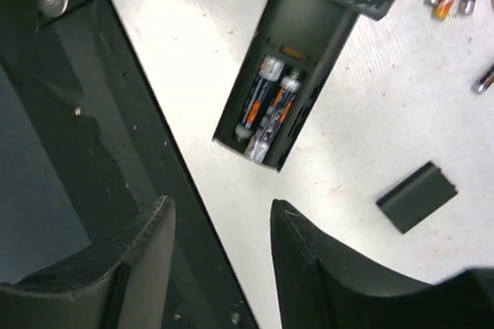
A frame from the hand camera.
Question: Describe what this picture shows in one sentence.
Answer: Two dark gripper fingers reach over a pale, scuffed surface where a black device holds batteries in an open compartment, with a small dark piece and more batteries lying nearby.

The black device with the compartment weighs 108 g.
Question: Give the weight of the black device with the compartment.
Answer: 108 g

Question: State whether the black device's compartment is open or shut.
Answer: The compartment is open.

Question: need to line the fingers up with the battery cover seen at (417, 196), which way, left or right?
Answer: The battery cover seen at (417, 196)? right.

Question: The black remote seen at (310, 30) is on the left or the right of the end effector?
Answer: Right.

